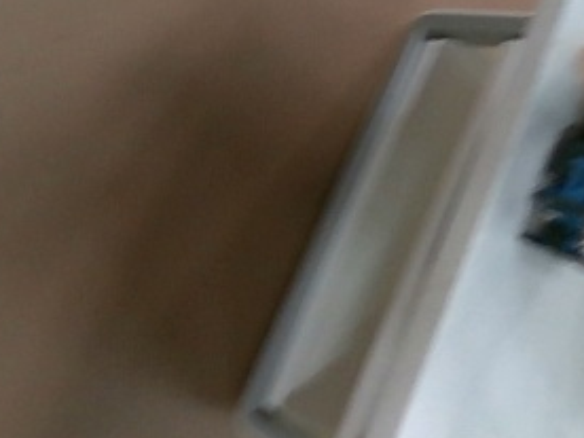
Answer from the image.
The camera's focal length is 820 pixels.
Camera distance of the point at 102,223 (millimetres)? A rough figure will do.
~413mm
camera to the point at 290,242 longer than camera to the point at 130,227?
Yes
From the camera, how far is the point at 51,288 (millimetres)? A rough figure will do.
~404mm
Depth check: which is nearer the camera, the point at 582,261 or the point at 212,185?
The point at 582,261
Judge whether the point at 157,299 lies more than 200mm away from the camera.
Yes
